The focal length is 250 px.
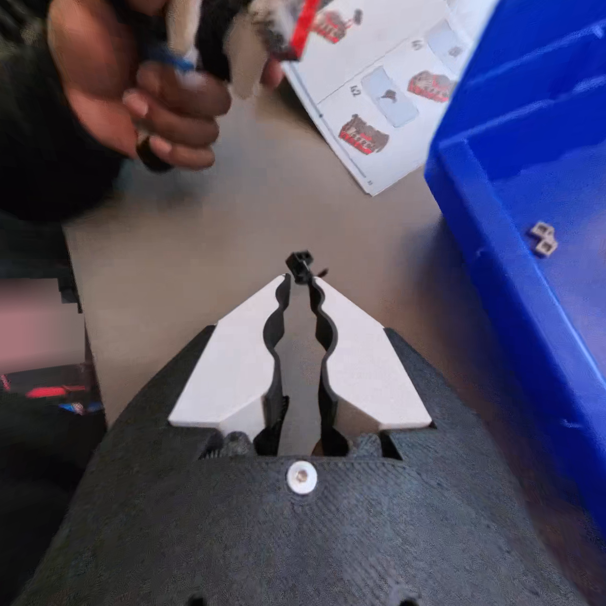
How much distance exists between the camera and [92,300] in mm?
257

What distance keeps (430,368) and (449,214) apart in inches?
3.91

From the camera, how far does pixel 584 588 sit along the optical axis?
0.120m

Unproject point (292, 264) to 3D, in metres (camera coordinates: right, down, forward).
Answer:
(-0.007, -0.024, 0.156)

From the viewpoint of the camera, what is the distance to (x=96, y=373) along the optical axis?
0.795 feet

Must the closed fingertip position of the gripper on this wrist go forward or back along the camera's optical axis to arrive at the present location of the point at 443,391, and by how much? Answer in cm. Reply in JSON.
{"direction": "back", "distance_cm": 8.0}

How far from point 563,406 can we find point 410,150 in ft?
0.593

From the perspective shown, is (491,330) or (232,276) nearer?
(491,330)

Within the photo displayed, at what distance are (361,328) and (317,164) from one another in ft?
0.560

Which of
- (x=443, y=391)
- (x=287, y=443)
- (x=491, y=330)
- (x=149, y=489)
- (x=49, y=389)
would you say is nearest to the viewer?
(x=149, y=489)

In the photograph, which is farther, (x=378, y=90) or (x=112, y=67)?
(x=378, y=90)

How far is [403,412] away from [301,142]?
0.756 ft

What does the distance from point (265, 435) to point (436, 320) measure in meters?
0.139

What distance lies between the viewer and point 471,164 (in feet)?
0.407

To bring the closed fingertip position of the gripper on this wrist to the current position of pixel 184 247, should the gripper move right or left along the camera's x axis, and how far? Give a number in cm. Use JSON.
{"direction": "left", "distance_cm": 10.9}

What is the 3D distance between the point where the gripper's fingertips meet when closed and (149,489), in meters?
0.119

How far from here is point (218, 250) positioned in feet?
0.737

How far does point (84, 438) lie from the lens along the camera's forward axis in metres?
0.219

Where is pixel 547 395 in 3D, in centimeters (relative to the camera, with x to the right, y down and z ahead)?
(10.3, 3.9, 10.8)

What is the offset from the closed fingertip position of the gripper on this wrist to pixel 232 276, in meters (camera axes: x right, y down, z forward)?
(-0.059, -0.008, 0.062)

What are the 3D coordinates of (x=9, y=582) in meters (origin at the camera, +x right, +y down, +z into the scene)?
(-0.165, 0.158, 0.143)

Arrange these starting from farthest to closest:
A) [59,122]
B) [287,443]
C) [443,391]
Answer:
[59,122] > [287,443] > [443,391]

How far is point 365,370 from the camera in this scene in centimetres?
7.9

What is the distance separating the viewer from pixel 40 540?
0.161 metres

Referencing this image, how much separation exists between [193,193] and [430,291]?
9.00 inches

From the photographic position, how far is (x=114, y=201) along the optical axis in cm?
27.7

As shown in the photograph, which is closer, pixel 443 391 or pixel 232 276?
pixel 443 391
